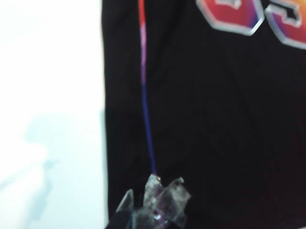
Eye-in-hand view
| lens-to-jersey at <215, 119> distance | 0.221 metres |
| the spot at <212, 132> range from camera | 0.217 metres |
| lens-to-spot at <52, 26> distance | 0.174 metres |
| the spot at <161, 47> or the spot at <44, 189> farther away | the spot at <161, 47> |
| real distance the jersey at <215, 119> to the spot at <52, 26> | 0.169 metres |
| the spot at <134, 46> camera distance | 0.196 metres |
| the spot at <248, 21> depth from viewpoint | 0.274 metres |
